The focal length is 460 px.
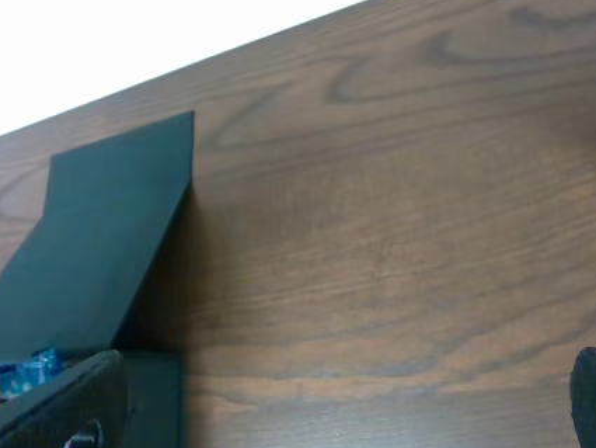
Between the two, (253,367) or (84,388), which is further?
(253,367)

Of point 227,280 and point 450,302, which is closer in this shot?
point 450,302

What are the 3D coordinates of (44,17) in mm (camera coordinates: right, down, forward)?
(-255, -209, 482)

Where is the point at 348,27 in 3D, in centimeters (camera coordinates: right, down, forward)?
(4.8, -18.4, 42.2)

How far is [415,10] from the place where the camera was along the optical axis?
1.293 feet

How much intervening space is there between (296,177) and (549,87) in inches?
8.40

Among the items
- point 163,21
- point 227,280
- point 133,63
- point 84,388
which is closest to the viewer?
point 84,388

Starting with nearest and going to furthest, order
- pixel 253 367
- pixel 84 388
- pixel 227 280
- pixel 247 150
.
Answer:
pixel 84 388
pixel 253 367
pixel 227 280
pixel 247 150

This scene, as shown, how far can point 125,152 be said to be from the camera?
0.506 meters

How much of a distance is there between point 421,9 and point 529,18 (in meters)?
0.093

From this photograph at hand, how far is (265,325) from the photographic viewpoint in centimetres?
37.3

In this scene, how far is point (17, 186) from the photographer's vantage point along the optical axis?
1.884 ft

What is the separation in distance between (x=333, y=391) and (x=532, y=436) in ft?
0.445

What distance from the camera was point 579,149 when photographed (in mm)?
301

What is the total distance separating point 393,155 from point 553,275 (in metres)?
0.151

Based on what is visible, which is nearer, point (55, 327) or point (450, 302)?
point (450, 302)

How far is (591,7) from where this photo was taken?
0.324 metres

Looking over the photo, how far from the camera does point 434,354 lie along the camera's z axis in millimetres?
308

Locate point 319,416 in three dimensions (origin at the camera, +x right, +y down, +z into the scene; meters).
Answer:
(0.016, 0.140, 0.333)

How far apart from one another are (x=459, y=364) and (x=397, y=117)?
0.200 meters

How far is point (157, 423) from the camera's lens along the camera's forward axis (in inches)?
14.04

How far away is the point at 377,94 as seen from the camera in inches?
15.24

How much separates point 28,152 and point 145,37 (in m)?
0.220
